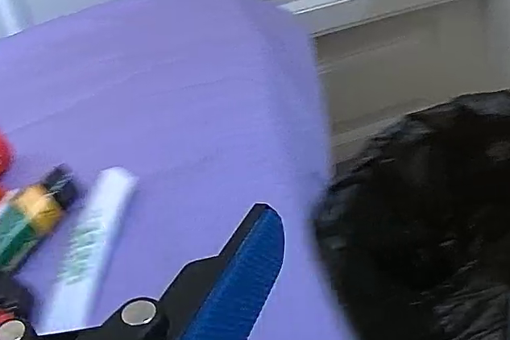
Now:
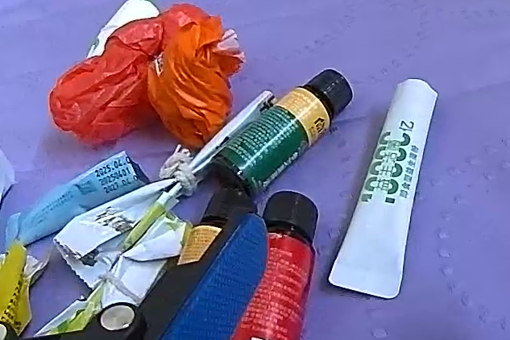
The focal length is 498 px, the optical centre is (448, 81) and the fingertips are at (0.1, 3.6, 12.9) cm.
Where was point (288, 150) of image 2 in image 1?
[23, 239]
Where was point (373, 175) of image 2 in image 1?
[68, 259]
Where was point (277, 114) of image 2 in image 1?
[18, 208]
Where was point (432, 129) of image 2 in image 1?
[125, 211]
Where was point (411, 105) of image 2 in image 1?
[104, 193]
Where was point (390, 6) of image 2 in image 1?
[143, 88]
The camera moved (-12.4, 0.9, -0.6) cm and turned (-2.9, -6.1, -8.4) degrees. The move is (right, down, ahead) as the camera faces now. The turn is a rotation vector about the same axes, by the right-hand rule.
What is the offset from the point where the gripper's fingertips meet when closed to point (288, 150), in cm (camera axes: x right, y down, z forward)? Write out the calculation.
Match in image 1: (23, 239)
Lens distortion: too large to triangulate
Depth by eye ≈ 18.7 cm
Right of the camera ≈ -6.3 cm
Down from the camera ≈ 2.7 cm
Offset = (right, down, depth) − fingertips = (-6.3, 2.7, 18.7) − (0.1, 3.6, 12.9) = (-6.4, -0.9, 5.8) cm
Would the fingertips close on that exact spot? no
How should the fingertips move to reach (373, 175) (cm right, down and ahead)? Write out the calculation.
Match in image 1: (68, 259)
Lens distortion: too large to triangulate
Depth by eye ≈ 18.0 cm
Right of the camera = (x − centre x) × depth ÷ focal length = (373 − 448) × 18.0 ÷ 498 = -2.7 cm
Down from the camera = (y − centre y) × depth ÷ focal length = (175 − 81) × 18.0 ÷ 498 = 3.4 cm
Offset = (right, down, depth) − fingertips = (-2.7, 3.4, 18.0) − (0.1, 3.6, 12.9) = (-2.8, -0.2, 5.1) cm
Would the fingertips close on that exact spot? no
